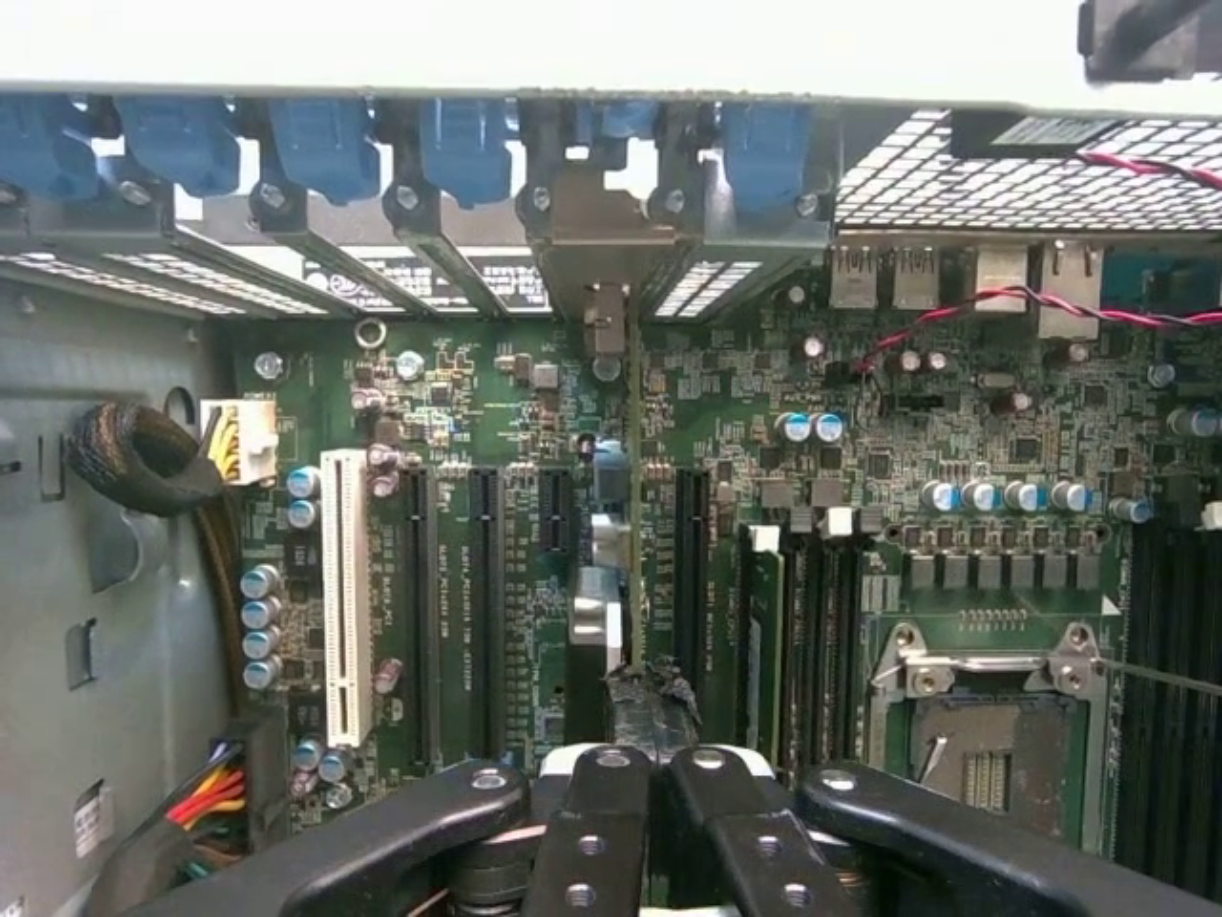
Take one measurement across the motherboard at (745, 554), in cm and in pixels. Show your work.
Real size: about 27.2 cm
Endpoints: (245, 540), (1129, 565)
Apparent size = sqrt((1129 - 245)^2 + (565 - 540)^2) = 884 px
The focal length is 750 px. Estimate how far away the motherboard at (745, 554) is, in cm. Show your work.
Distance from the camera = focal length * real size / apparent size = 750 * 27.2 / 884 = 23.1 cm
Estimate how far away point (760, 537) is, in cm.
21.1
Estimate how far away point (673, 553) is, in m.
0.228
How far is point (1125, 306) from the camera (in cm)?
22.4
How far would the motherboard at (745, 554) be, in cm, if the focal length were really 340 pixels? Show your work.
Distance from the camera = focal length * real size / apparent size = 340 * 27.2 / 884 = 10.5 cm
